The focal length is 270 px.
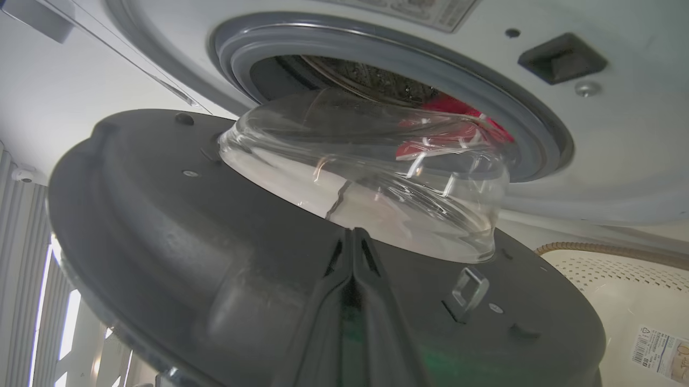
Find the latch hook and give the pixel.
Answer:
(465,291)

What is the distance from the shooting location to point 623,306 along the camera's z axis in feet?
1.22

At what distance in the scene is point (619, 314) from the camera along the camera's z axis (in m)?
0.38

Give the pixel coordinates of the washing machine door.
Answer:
(177,215)

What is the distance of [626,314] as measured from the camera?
37.4 cm

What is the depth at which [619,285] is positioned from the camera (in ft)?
1.17

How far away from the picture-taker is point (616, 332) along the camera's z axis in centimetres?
38.0

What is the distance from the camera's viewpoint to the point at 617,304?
37.3 centimetres
